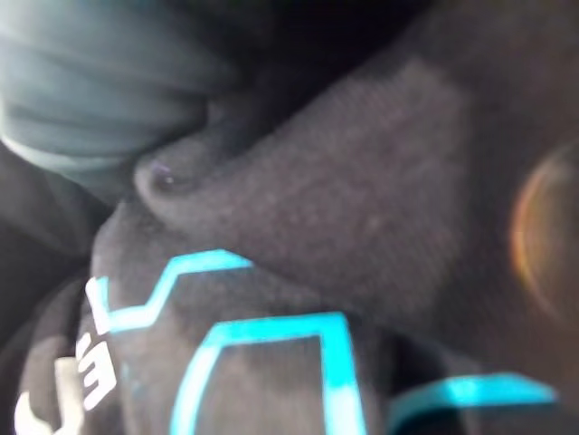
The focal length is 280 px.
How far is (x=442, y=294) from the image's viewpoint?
0.049m

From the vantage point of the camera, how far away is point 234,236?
0.221 feet

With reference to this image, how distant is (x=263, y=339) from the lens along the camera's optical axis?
5.9 centimetres

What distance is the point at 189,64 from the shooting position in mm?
81

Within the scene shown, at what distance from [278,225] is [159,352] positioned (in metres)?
0.042

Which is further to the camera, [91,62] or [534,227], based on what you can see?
[91,62]

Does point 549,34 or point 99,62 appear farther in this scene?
point 99,62

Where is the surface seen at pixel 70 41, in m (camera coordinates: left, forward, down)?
(0.045, 0.063, -0.042)

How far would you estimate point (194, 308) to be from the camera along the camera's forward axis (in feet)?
0.224

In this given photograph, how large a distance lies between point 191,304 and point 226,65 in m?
0.067

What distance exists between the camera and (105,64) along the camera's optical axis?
0.252ft

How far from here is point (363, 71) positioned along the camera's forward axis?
0.208 feet

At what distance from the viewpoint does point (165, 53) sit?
0.072 m

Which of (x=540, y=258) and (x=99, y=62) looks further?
(x=99, y=62)

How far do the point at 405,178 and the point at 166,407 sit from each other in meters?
0.070

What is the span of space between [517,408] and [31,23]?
4.40 inches

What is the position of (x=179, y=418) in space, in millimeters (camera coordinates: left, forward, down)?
(21, 62, 41)

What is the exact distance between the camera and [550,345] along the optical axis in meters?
0.043

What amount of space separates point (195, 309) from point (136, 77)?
0.229 feet

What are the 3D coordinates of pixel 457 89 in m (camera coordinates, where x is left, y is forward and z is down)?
(-0.039, 0.061, -0.030)
